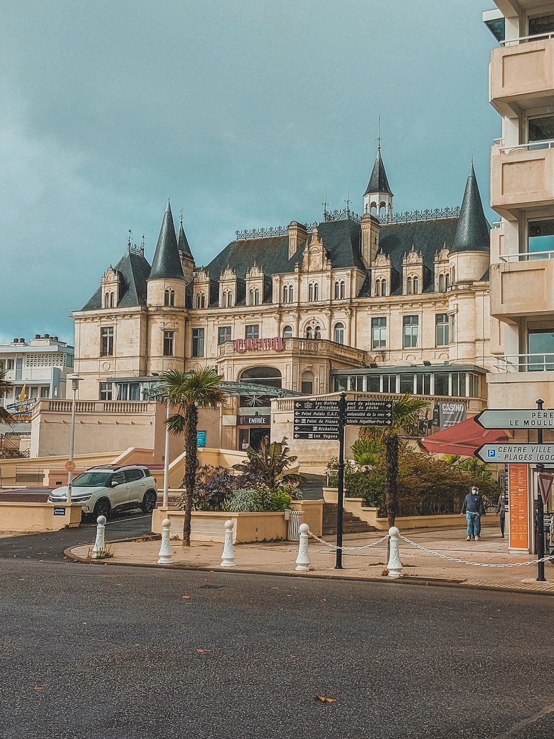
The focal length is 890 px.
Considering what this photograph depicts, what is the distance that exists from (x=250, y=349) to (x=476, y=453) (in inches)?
1944

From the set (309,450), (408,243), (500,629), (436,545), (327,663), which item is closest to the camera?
(327,663)

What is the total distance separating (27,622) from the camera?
411 inches

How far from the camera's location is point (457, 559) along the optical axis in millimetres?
18396

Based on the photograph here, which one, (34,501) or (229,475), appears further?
(34,501)

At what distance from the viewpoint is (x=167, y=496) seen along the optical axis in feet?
108

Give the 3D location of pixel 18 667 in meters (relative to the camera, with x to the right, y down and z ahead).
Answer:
(-2.32, 2.68, 7.98)

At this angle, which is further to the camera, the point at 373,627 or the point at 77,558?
the point at 77,558

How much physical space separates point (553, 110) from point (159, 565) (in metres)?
15.7

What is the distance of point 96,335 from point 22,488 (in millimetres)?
38317

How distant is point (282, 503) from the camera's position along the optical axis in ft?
80.6

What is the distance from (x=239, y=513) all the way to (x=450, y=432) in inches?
230

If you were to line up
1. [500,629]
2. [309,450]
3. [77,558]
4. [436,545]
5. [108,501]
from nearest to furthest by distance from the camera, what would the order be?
[500,629] < [77,558] < [436,545] < [108,501] < [309,450]

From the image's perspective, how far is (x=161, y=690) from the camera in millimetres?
7226

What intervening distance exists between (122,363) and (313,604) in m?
63.9

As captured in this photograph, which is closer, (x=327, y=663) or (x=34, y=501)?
(x=327, y=663)

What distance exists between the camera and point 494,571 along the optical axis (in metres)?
17.1

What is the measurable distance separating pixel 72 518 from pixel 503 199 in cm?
1551

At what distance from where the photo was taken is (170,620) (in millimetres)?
10644

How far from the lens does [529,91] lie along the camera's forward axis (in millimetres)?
22587

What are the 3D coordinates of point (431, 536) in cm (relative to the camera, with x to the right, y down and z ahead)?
(464, 502, 2675)

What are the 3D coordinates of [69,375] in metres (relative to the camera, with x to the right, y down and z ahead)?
(-8.12, 0.24, 34.75)

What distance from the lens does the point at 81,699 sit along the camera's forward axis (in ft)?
22.7
